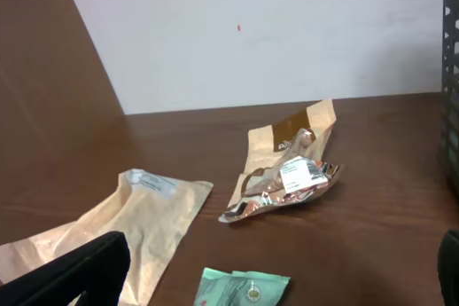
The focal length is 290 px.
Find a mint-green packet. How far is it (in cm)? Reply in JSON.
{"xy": [240, 288], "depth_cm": 23.2}
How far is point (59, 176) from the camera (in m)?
0.53
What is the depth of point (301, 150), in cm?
39.3
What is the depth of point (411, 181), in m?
0.36
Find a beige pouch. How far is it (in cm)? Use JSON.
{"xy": [150, 209], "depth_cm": 34.8}
